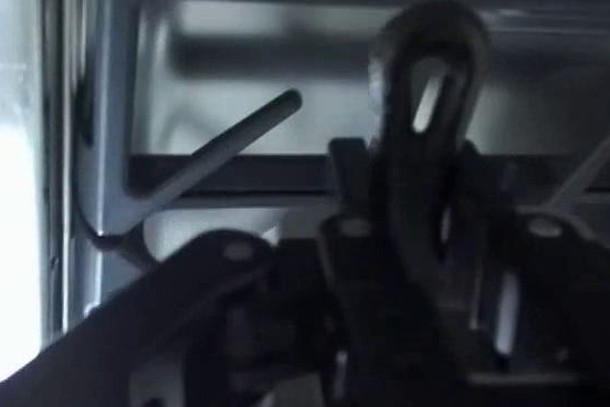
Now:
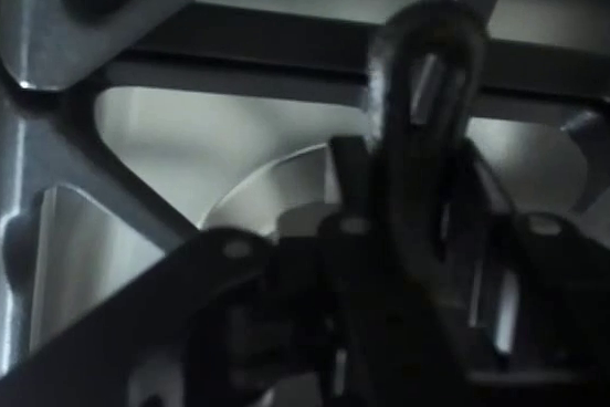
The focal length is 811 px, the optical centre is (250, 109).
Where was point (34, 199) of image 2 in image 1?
[108, 294]
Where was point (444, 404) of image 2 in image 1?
on the gripper
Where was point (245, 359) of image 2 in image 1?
on the gripper
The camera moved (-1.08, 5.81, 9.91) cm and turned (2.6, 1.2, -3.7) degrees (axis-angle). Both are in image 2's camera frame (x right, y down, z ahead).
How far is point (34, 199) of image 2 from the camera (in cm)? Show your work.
Same point in image 1: (108, 294)
Lens distortion: small
With the camera's turn undone = (108, 294) rotated by (-2.6, -1.2, 3.7) degrees = (76, 324)
Parallax in y = 324 − 199 = 125 px
Pixels from centre = 324 − 109 = 215 px
Depth = (focal length × move down − pixels from centre × move ahead) / parallax = (811 × 5.81 − 215 × 9.91) / 125 = (4711.91 − 2130.65) / 125 = 2581.26 / 125 = 20.7 cm
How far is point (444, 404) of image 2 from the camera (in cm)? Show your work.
Same point in image 1: it moves with the camera, so can't triangulate
Depth by eye ≈ 8.2 cm
